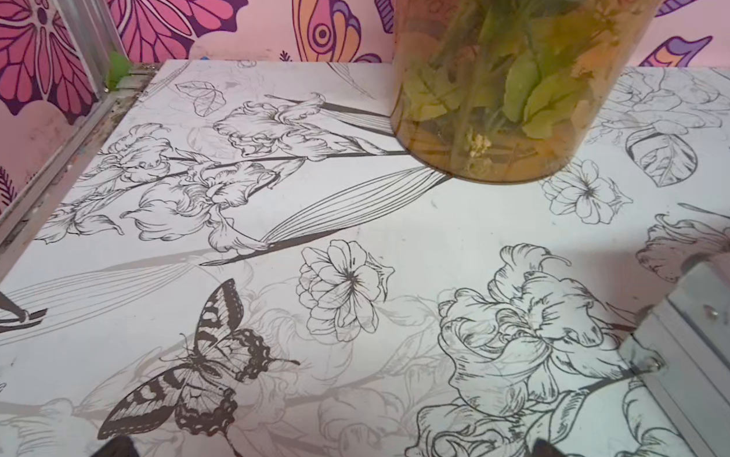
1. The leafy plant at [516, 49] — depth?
It's about 227 mm away.
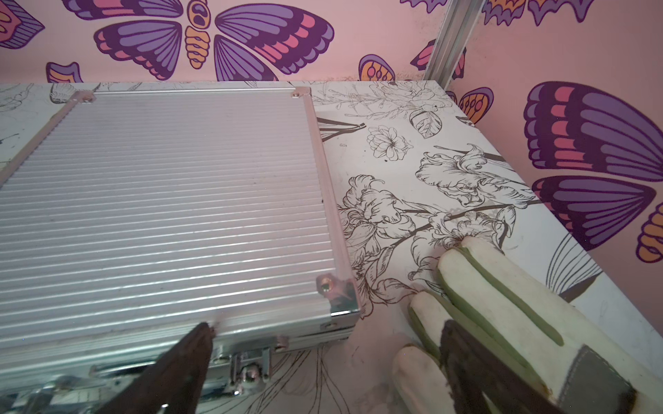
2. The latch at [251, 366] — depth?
It's about 112 mm away.
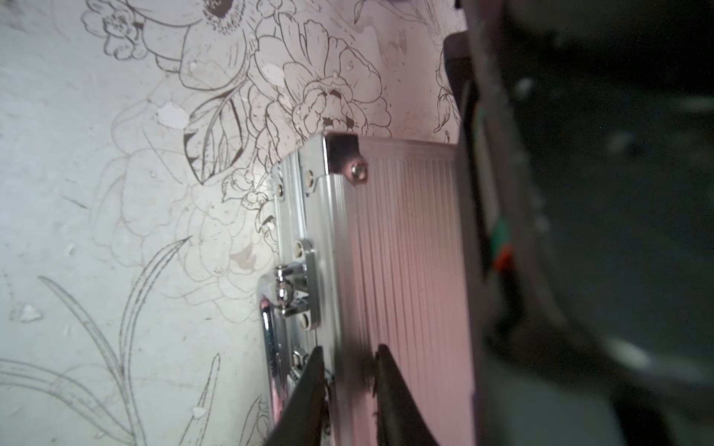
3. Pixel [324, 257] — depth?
It's about 86 mm away.
